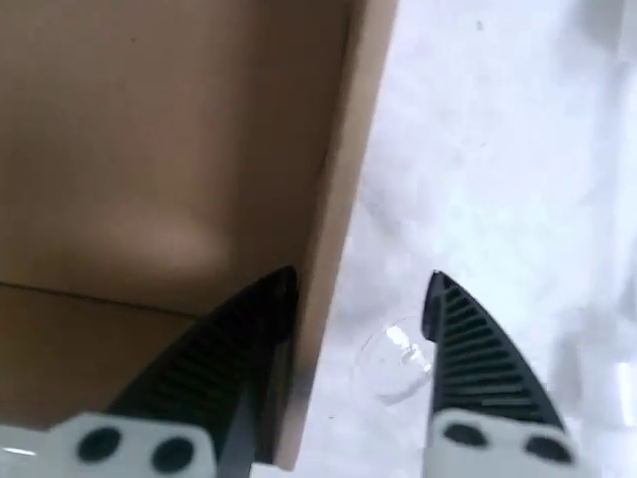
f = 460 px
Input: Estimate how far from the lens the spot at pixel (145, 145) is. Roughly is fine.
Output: Around 6 in.
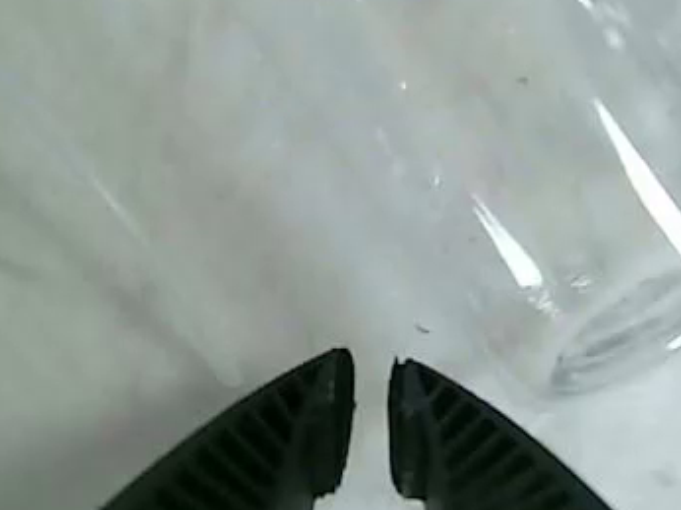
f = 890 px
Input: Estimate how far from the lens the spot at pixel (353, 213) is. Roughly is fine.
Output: Around 7 in.
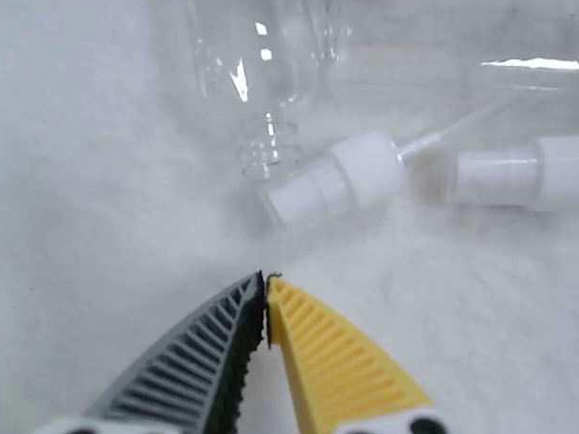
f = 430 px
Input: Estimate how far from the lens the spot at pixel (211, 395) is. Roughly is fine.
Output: Around 3 in.
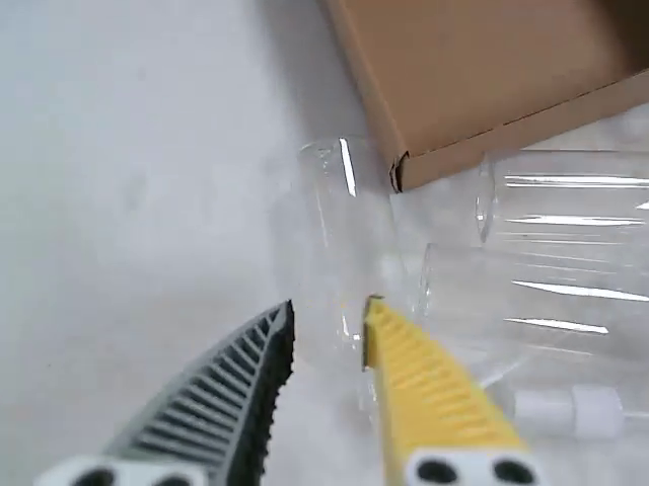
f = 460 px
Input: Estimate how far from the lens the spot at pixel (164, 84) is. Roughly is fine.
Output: Around 10 in.
